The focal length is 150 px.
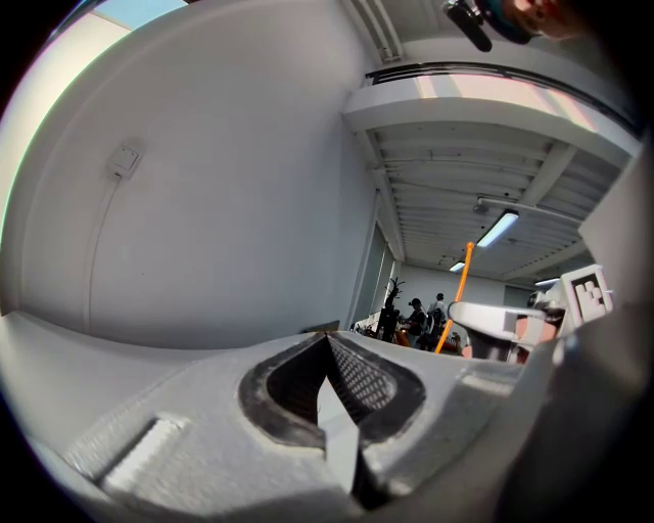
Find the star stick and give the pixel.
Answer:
[465,269]

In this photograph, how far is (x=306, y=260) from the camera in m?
0.95

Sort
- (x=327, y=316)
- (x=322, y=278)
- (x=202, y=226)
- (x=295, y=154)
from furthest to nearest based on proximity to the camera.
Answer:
(x=327, y=316), (x=322, y=278), (x=295, y=154), (x=202, y=226)

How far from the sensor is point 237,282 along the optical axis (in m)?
0.60

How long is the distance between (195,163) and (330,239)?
0.92 m

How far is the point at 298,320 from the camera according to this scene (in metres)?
0.99

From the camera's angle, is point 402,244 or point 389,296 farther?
point 402,244

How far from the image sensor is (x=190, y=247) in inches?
16.83

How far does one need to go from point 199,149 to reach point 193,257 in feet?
1.25

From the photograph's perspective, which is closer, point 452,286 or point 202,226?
point 202,226

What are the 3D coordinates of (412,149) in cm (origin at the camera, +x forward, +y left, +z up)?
(130.0, -90.1, 117.7)

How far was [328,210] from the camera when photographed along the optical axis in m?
1.06

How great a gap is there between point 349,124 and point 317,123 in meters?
0.45

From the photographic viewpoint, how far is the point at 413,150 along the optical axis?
130.6 centimetres

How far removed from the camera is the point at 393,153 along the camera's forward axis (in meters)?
1.44

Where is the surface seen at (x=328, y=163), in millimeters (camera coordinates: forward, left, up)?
(962, -11, 669)

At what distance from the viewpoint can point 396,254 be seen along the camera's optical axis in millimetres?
4207

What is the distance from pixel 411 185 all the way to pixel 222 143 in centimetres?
216.0
